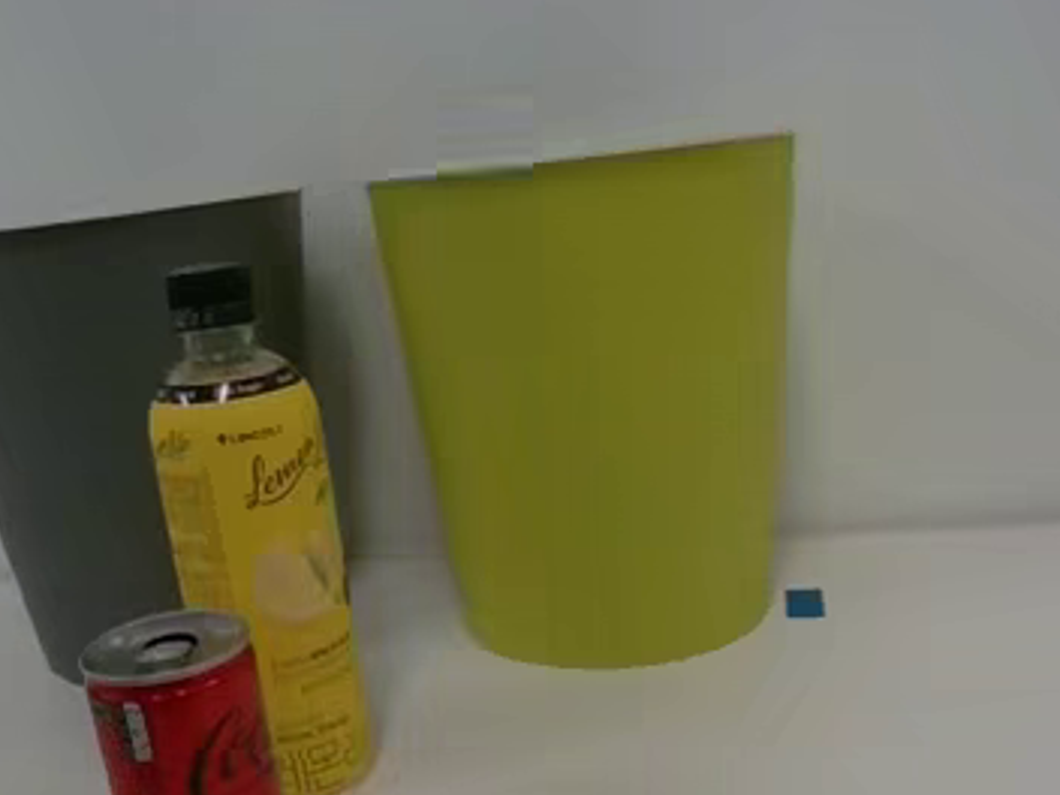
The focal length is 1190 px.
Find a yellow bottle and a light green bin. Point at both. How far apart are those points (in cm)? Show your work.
Yellow bottle: pixel (242, 462), depth ≈ 41.5 cm
Light green bin: pixel (597, 395), depth ≈ 49.8 cm
Gap across the image ≈ 13.8 cm
Depth gap = 49.8 - 41.5 = 8.3 cm
Distance = √(gap across the image² + depth gap²) = √(13.8² + 8.3²) = 16.1 cm
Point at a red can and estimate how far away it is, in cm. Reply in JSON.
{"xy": [182, 724], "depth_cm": 34.4}
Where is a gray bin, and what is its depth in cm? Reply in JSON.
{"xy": [49, 368], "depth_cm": 51.7}
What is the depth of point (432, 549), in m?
0.734
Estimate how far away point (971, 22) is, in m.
0.575
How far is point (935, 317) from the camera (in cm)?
63.6
